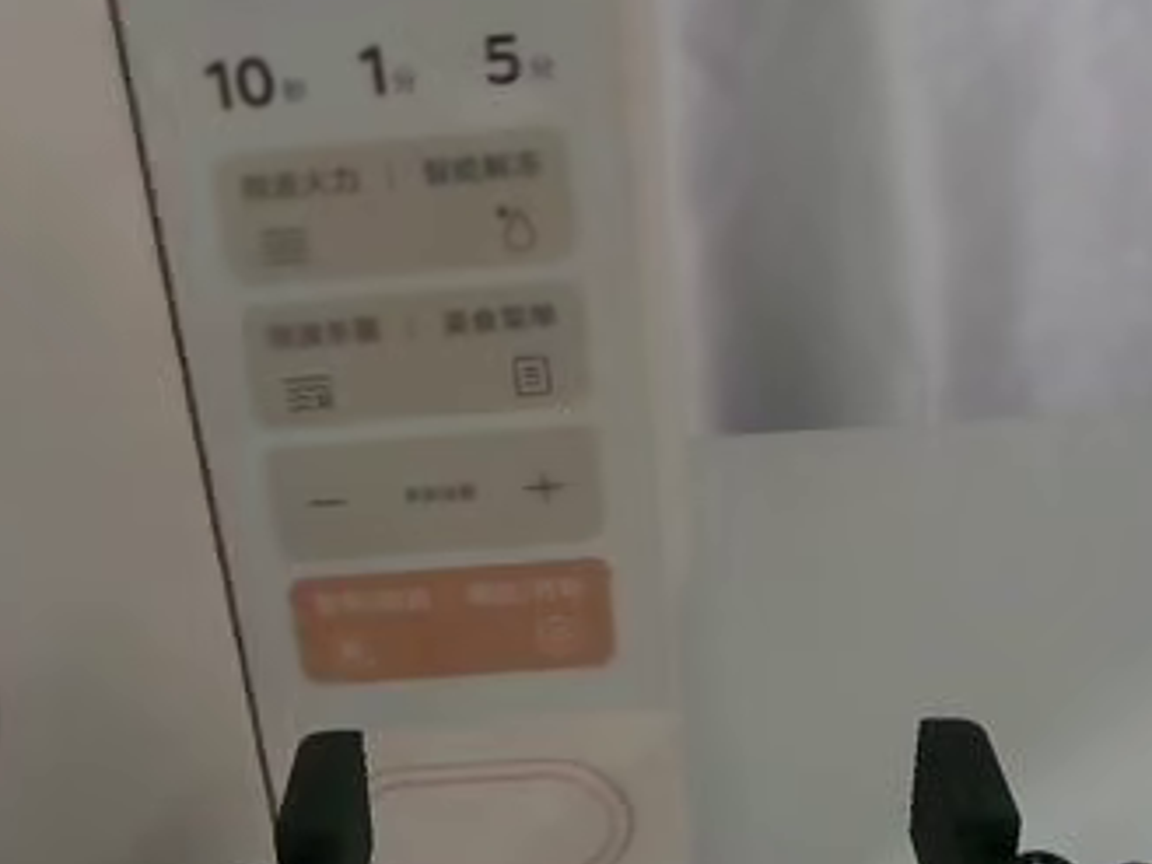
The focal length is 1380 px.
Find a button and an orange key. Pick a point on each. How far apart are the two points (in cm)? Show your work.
Button: pixel (498, 820), depth ≈ 26.8 cm
Orange key: pixel (456, 620), depth ≈ 25.2 cm
Offset in the image plane ≈ 4.3 cm
Depth offset = 26.8 - 25.2 = 1.6 cm
Distance = √(offset in the image plane² + depth offset²) = √(4.3² + 1.6²) = 4.6 cm
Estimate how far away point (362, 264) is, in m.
0.230
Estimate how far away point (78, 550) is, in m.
0.250
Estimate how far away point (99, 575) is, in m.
0.252
